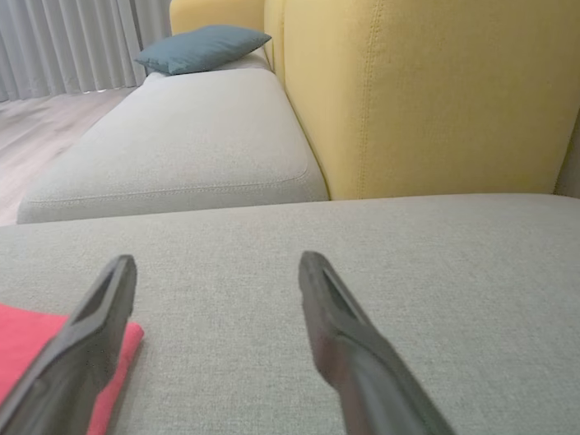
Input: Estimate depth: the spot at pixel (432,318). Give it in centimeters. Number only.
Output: 31.7
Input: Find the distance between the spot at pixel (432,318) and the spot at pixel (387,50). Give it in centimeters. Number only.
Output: 37.2
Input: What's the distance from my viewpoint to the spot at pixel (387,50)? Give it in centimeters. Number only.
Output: 55.4
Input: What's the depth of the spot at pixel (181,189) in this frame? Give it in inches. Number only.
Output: 26.1
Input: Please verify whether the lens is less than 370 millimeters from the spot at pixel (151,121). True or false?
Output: false
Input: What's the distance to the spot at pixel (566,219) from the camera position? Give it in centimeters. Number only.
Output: 47.5
